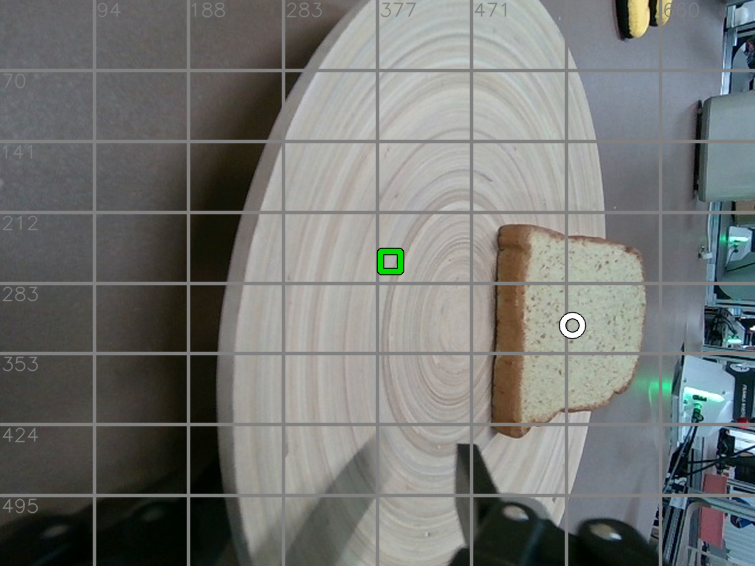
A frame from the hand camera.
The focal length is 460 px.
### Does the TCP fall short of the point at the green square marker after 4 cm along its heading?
no

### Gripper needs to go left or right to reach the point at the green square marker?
right

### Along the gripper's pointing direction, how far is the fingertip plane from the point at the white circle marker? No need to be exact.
11 cm

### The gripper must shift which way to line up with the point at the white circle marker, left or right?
right

